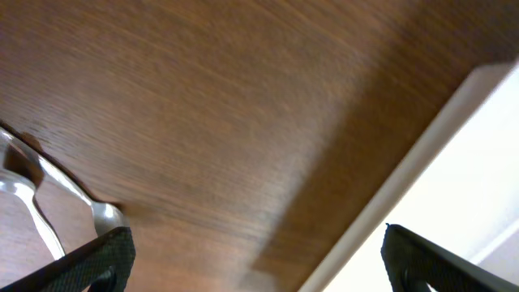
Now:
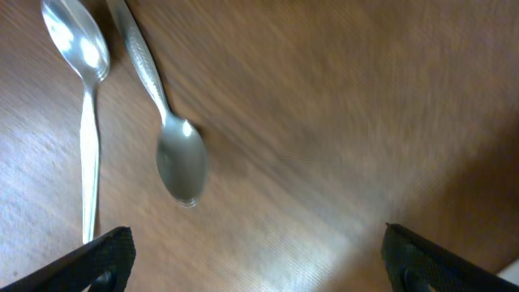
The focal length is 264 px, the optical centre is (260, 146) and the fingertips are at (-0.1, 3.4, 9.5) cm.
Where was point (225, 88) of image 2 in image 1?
[125, 177]
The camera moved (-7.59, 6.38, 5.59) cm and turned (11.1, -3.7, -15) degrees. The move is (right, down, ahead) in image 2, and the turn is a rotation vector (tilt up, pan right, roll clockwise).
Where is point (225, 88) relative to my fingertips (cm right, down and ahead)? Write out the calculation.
Same point in image 1: (125, 177)
Lens distortion: small
Corrected for the turn = (125, 177) rotated by (-11.1, 3.7, 15) degrees = (132, 194)
Shift in y = 194 - 88 = 106 px
Pixels from centre = 194 - 146 = 48 px
Depth = (focal length × move down - pixels from centre × move ahead) / shift = (264 × 6.38 - 48 × 5.59) / 106 = (1684.32 - 268.32) / 106 = 1416 / 106 = 13.4 cm
Right of the camera = (x - centre x) × depth / focal length = (225 - 260) × 13.4 / 264 = -1.8 cm
Down from the camera = (y - centre y) × depth / focal length = (88 - 146) × 13.4 / 264 = -2.9 cm
From the fingertips = (right, down, depth) - fingertips = (-1.8, -2.9, 13.4) - (-0.1, 3.4, 9.5) = (-1.7, -6.3, 3.9) cm
Would the fingertips close on that exact spot? no
